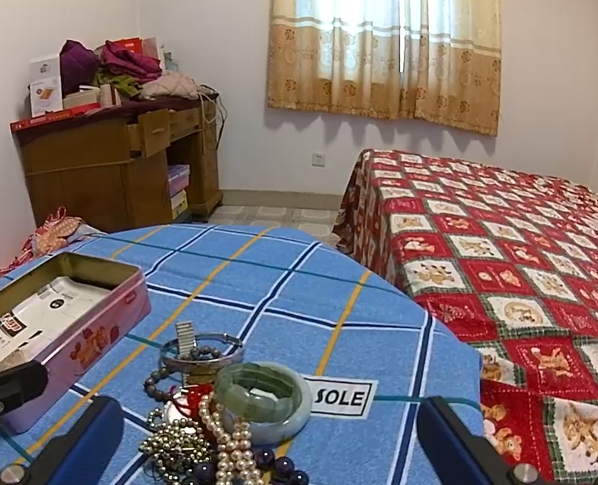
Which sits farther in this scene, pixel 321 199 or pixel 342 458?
pixel 321 199

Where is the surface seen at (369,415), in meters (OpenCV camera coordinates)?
(0.050, 0.115, 0.214)

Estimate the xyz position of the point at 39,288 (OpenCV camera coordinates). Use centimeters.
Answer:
(-30.7, 4.3, 33.3)

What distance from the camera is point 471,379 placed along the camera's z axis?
0.724 feet

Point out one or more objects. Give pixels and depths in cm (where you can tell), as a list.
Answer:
- silver bangle (201,352)
- green jade bracelet (263,389)
- pearl strand (233,461)
- red patterned cover (564,274): 45.2 cm

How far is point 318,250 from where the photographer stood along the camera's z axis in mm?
444

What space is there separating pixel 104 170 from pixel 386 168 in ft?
3.285

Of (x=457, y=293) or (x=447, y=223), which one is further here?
(x=447, y=223)

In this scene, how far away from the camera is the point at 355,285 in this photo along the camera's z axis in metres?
0.368

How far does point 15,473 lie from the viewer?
4.7 centimetres

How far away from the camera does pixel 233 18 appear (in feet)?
6.239

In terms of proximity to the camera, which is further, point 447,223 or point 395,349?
point 447,223

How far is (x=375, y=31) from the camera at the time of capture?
1837 millimetres

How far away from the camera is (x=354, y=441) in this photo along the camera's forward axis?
0.648ft

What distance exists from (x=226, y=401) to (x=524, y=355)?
0.285 meters

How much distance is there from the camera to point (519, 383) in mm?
250

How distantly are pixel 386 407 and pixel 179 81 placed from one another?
68.33 inches

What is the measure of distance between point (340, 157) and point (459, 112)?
2.805 feet
